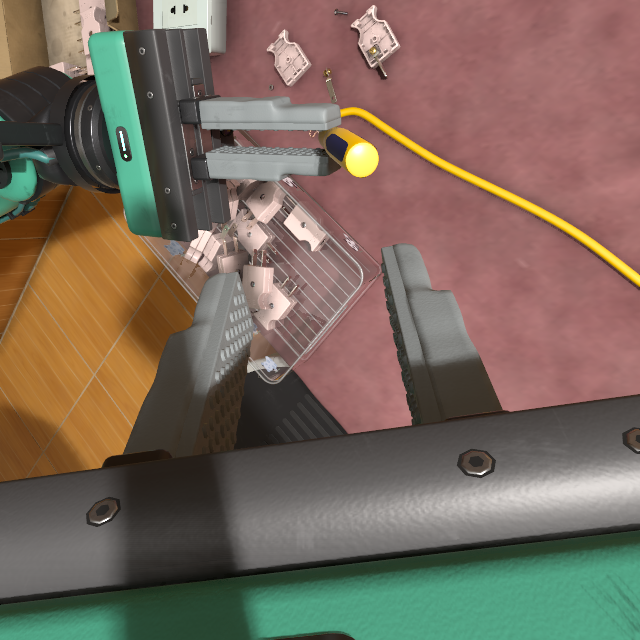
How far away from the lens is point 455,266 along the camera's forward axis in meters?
0.493

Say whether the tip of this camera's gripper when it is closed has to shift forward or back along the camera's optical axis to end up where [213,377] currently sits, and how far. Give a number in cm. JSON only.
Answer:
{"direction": "back", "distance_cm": 4.4}

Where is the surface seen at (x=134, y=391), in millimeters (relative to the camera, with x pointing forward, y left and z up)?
(1496, 506, -195)

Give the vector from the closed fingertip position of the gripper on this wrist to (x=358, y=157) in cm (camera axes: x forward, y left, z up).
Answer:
(6.8, -1.8, 5.9)

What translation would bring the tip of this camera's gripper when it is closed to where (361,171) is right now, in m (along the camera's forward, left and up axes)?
(0.071, -0.019, 0.054)

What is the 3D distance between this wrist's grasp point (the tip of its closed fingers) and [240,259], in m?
0.423

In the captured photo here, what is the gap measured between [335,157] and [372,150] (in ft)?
0.075

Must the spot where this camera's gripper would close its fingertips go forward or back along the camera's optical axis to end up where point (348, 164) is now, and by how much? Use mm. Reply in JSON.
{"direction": "forward", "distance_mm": 68}

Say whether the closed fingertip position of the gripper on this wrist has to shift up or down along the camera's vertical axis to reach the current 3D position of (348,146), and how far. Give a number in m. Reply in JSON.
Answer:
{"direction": "up", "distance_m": 0.064}

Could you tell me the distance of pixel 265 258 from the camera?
22.28 inches

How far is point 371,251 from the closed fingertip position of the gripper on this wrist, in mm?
374

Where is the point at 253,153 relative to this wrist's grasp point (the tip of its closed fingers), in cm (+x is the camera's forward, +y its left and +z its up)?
(13.1, 3.4, 8.0)

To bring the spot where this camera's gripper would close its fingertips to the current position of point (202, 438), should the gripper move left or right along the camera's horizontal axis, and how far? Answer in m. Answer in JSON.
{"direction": "left", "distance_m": 0.021}

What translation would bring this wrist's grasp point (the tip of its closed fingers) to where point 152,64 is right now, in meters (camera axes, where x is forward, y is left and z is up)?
(0.115, 0.084, 0.120)

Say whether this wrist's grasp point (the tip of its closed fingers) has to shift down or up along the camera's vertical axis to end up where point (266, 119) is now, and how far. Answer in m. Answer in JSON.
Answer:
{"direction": "up", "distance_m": 0.093}

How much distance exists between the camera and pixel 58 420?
1688 millimetres

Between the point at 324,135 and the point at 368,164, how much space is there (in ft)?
0.186

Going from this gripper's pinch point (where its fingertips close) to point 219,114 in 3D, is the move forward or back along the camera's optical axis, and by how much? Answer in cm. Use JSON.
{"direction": "forward", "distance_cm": 12.6}

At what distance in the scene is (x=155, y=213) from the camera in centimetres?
32.3
